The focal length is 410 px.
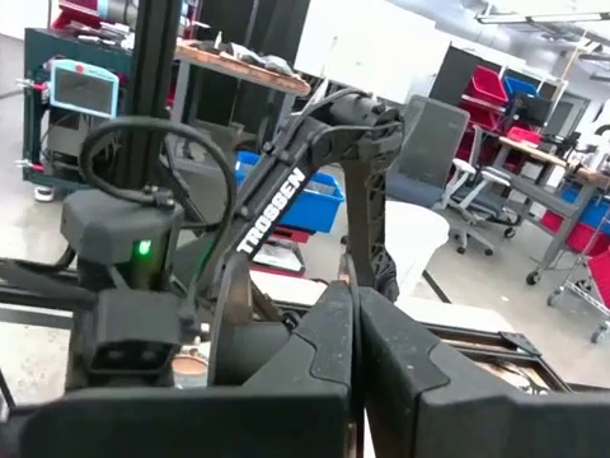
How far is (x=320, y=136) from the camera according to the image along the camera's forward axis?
384 mm

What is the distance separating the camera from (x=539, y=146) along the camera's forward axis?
3862 mm

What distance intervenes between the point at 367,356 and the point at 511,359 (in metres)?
0.765

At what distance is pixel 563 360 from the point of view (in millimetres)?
2383

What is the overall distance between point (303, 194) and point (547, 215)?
261.4 centimetres

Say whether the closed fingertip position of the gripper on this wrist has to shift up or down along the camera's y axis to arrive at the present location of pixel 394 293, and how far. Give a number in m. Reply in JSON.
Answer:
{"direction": "down", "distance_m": 0.083}

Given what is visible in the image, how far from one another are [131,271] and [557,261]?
3997 mm

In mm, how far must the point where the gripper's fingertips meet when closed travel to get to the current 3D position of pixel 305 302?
636

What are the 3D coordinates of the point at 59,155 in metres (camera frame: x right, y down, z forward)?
(-1.371, -0.407, 2.308)

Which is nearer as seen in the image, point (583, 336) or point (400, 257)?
point (400, 257)

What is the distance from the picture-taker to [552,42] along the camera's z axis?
5040mm

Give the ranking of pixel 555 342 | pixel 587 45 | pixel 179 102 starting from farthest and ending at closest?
pixel 587 45, pixel 555 342, pixel 179 102

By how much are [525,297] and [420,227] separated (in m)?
1.748

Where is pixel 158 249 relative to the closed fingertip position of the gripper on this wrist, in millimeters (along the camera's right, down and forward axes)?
(-114, -5, 177)

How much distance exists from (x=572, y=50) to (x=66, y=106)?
219.57 inches

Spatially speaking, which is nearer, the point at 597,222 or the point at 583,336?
the point at 583,336

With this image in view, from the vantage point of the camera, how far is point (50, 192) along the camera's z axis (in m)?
2.312

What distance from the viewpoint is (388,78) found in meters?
4.836

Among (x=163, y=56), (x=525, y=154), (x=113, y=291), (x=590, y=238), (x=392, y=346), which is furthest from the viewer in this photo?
(x=525, y=154)

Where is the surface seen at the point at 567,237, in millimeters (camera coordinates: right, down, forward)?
(2107, 67, 3225)

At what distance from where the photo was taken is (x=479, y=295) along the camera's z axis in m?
2.875

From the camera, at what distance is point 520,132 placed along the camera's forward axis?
13.086 feet

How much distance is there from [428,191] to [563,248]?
137.1 centimetres

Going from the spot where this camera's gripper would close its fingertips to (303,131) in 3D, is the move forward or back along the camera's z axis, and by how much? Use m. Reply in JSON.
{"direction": "forward", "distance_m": 0.286}

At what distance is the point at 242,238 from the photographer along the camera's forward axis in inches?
14.74

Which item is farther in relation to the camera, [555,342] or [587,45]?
[587,45]

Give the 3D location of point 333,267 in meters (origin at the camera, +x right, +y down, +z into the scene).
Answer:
(0.177, 0.239, 2.524)
